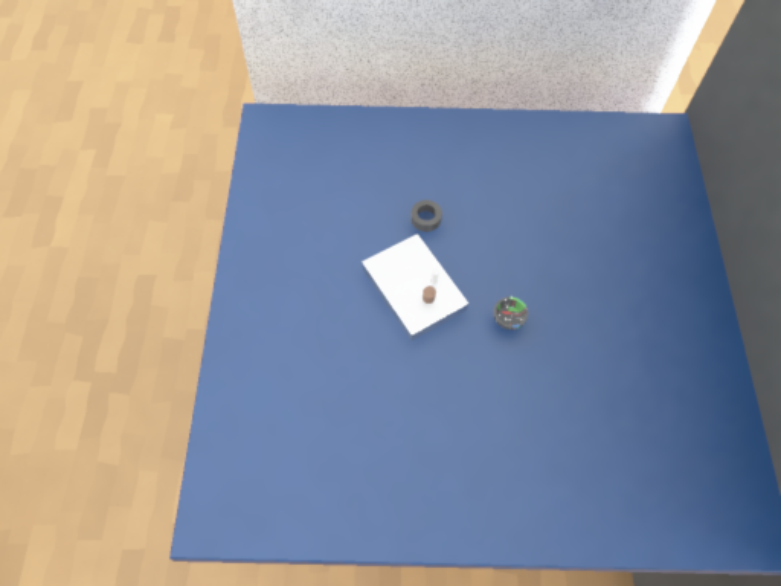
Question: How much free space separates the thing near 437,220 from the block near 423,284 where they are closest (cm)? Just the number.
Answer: 2.3

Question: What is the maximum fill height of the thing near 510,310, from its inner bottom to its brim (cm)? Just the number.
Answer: 1.6

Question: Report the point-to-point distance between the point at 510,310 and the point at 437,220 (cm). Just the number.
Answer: 19.5

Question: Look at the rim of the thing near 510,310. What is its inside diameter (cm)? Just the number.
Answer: 4.6

